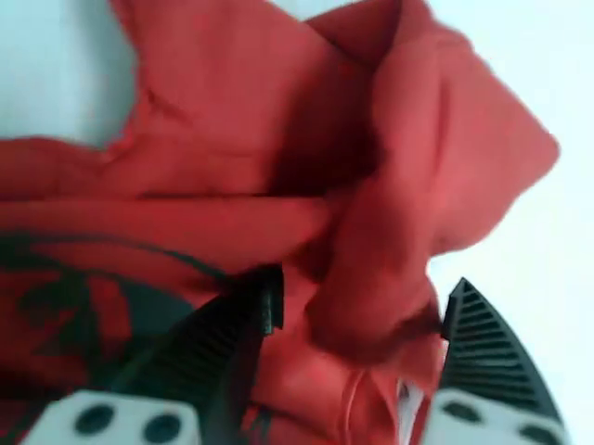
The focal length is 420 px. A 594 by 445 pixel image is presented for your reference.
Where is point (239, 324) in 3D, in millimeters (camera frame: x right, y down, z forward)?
(-17, 25, 105)

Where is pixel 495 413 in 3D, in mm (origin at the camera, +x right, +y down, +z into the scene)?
(34, 34, 76)

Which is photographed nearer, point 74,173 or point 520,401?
point 520,401

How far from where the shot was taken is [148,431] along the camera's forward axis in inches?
2.80

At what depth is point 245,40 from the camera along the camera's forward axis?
113 millimetres

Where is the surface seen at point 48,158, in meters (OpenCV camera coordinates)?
(-0.073, -0.018, 0.120)

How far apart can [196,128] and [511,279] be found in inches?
4.35

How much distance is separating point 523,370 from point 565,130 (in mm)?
76

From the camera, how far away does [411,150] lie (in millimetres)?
99

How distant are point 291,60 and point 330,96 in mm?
15

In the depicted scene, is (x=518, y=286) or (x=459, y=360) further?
(x=518, y=286)

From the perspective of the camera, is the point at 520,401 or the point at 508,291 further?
the point at 508,291

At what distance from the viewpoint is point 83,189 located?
0.12 m

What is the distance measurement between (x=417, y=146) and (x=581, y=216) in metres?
0.07

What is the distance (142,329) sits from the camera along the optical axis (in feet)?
0.43

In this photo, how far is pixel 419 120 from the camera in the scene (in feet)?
0.32

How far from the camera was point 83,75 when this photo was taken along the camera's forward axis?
12.3 centimetres

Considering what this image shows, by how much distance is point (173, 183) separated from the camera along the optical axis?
12.4 centimetres

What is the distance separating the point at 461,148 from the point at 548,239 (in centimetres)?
5.4

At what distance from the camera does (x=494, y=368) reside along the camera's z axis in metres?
0.09

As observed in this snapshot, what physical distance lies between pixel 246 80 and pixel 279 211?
0.125 ft
